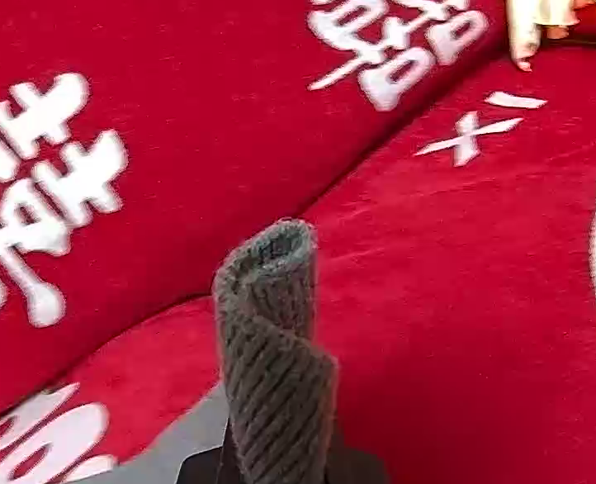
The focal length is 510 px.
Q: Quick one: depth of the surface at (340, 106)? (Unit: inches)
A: Somewhere near 15.0 in.
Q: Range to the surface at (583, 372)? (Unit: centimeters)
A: Estimated at 19.5 cm.
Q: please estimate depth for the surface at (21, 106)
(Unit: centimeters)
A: Looks like 33.0 cm.
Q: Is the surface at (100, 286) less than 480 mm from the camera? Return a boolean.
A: true
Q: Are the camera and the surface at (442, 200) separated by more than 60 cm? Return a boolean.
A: false
